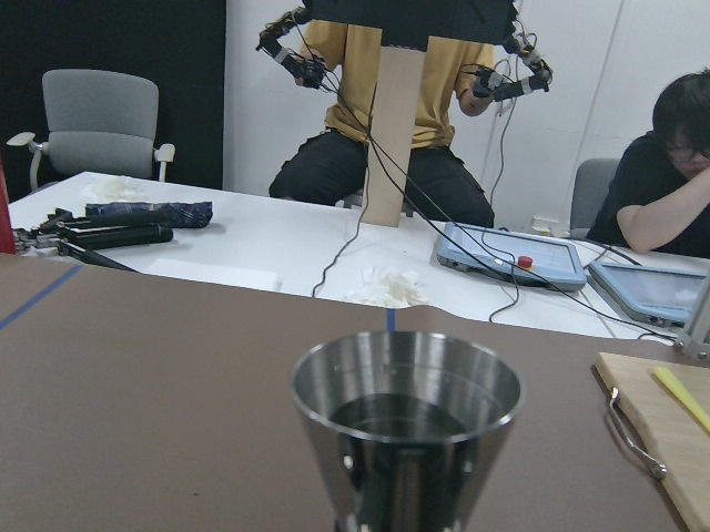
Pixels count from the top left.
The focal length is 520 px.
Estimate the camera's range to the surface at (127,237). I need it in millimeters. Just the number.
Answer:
927
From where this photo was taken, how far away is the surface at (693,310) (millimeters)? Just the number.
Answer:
622
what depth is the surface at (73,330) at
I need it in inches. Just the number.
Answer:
20.8
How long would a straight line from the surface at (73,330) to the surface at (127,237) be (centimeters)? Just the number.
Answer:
43.4
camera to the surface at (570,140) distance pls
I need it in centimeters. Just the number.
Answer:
236.1
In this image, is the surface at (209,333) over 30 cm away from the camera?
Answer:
Yes
